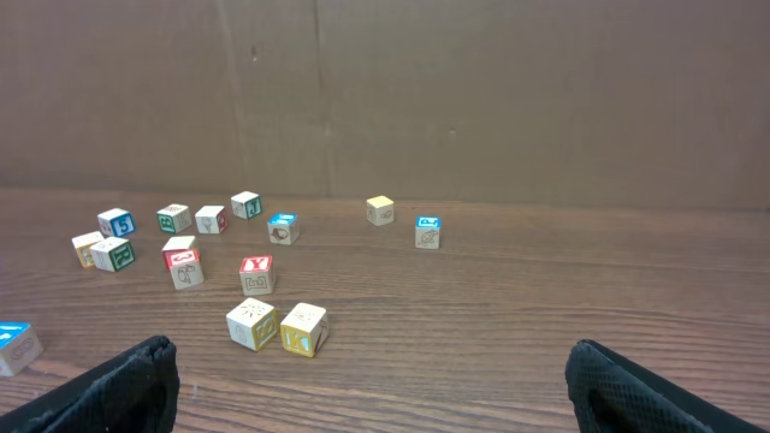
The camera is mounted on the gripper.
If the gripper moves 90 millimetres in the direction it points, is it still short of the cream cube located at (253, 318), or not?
Yes
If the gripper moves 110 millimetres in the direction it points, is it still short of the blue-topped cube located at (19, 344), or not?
Yes
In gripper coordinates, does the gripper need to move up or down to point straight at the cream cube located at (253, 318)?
It's down in the gripper's frame.
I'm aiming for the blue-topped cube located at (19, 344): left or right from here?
Left, judging by the image.
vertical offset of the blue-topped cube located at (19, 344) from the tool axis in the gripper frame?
Move 164 millimetres down.
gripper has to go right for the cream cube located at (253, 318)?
No
